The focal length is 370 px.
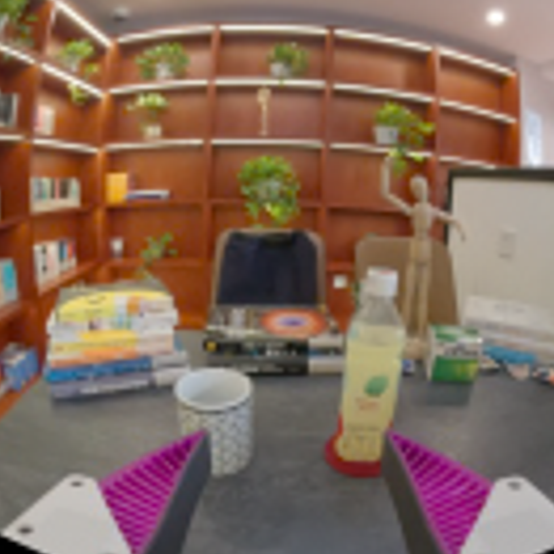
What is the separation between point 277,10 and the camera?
2.122 meters

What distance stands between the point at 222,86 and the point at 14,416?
97.18 inches

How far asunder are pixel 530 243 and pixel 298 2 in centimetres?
217.7

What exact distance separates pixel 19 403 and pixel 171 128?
2450 millimetres

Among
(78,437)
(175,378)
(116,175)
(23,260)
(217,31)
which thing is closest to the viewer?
(78,437)

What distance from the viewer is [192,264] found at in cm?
264.0

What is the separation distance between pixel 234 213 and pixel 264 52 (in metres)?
1.231

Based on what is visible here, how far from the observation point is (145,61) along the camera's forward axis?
216.9 cm

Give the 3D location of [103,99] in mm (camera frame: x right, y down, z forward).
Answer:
(-1273, -1298, 2247)

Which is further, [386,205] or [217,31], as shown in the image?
[386,205]

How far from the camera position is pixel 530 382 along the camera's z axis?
1.699ft

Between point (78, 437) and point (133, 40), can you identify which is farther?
point (133, 40)

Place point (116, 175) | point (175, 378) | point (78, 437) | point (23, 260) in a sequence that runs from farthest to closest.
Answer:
point (116, 175) > point (23, 260) > point (175, 378) > point (78, 437)

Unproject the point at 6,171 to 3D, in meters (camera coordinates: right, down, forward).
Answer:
(-1.440, -0.571, 1.492)

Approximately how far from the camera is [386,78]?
2413 mm

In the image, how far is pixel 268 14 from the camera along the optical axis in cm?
213.3

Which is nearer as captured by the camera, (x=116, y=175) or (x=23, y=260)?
(x=23, y=260)

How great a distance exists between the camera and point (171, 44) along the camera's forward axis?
2.284 metres

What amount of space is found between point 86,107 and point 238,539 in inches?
115.23

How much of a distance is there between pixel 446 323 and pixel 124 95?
2.621m

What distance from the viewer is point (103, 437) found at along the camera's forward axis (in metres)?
0.389

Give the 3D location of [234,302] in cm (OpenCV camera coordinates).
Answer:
(-14.1, 8.3, 122.3)

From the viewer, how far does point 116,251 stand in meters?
2.685
